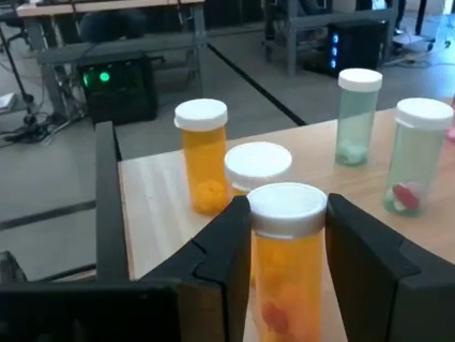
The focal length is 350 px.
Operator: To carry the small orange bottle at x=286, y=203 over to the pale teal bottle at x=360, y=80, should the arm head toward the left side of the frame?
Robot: No.
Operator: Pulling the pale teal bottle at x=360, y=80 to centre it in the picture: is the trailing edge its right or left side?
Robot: Right.
